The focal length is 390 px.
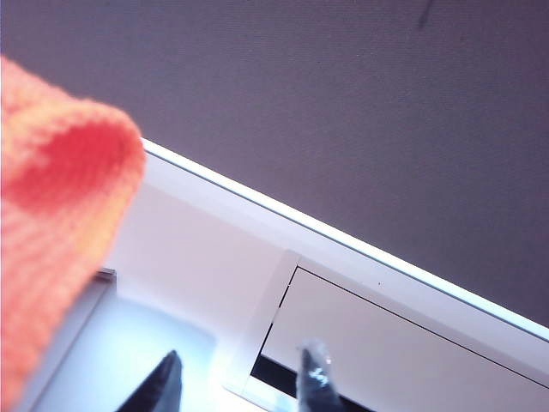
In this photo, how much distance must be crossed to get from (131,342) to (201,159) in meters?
0.147

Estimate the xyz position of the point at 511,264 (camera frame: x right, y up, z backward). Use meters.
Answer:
(0.163, -0.042, -0.275)

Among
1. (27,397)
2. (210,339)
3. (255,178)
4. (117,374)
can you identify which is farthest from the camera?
(255,178)

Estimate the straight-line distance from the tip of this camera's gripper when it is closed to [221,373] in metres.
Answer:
0.151

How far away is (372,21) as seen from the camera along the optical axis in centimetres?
21.3

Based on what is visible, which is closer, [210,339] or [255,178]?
[210,339]

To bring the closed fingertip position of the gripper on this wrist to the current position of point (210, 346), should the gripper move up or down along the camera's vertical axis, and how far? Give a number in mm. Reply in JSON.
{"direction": "down", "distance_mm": 50}

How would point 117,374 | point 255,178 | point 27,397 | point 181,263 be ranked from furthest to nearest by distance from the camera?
point 255,178 → point 181,263 → point 117,374 → point 27,397

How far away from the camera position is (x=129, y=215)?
293 millimetres

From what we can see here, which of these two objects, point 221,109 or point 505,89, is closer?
point 505,89

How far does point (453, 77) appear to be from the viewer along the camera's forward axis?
0.707 ft

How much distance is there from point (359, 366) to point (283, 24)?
0.221 m

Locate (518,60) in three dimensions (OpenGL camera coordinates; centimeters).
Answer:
(12.3, 7.4, -20.1)

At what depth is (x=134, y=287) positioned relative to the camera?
254mm

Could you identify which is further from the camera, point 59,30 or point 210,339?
point 59,30

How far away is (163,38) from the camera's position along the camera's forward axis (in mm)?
262

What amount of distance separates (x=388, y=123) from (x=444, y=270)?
0.424 ft

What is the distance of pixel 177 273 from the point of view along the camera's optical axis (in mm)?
270

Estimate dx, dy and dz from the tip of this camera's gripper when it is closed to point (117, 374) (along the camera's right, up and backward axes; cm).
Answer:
(-8.0, -5.6, -12.0)

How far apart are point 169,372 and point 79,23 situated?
279 mm

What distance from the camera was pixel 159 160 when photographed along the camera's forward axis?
1.122 ft

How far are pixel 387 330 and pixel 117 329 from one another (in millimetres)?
183

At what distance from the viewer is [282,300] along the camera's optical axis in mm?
278

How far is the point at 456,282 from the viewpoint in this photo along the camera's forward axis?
0.991 ft

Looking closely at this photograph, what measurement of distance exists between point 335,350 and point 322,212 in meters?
0.101

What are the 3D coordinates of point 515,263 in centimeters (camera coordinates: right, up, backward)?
(16.5, -4.1, -27.4)

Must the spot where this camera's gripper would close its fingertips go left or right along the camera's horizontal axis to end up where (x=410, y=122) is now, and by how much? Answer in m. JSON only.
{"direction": "right", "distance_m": 0.089}
